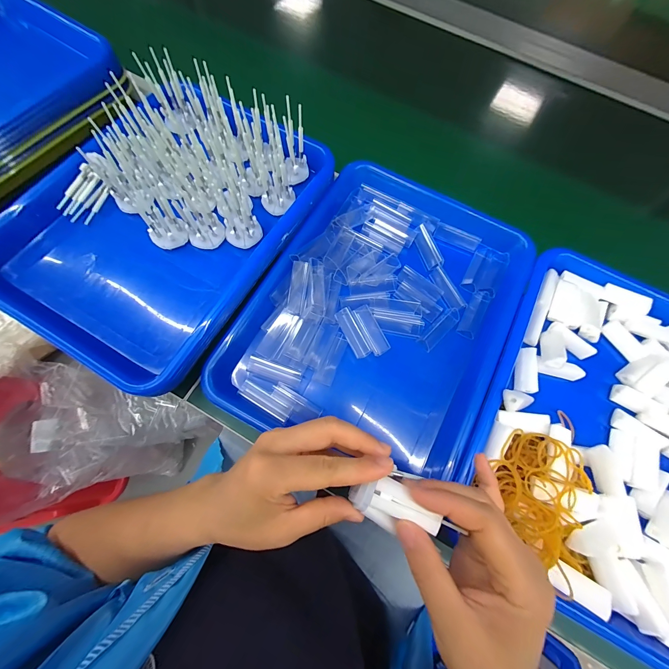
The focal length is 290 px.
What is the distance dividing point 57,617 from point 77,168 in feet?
1.26

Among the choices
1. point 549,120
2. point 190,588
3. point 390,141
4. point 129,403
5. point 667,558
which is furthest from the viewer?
point 390,141

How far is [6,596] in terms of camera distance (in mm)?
165

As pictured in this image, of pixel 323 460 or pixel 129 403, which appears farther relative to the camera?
pixel 129 403

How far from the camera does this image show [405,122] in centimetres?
150.6

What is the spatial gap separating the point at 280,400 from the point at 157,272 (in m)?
0.19

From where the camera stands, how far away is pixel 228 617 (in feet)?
0.68

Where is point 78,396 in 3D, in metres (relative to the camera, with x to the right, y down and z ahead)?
(-0.566, 0.137, 0.635)

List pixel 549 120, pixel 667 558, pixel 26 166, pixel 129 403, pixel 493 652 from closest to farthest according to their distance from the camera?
1. pixel 493 652
2. pixel 667 558
3. pixel 26 166
4. pixel 129 403
5. pixel 549 120

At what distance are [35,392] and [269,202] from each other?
2.233ft

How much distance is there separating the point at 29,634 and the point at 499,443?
1.086ft

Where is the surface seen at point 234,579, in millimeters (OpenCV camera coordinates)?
(-81, 199, 232)

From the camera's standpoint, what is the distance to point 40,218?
0.30 m

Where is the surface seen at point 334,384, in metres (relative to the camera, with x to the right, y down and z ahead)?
(0.000, 0.051, 0.294)

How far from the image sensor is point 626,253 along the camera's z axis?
1.12 meters

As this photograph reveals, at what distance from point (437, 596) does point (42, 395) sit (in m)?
0.81

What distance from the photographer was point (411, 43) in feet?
4.18

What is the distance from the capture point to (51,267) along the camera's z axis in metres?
0.30

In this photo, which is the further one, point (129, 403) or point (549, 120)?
point (549, 120)

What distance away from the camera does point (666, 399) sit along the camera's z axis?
11.05 inches

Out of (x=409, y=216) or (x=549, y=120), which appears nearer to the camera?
(x=409, y=216)

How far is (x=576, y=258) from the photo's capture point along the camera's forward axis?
1.042 ft

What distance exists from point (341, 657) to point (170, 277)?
374 mm
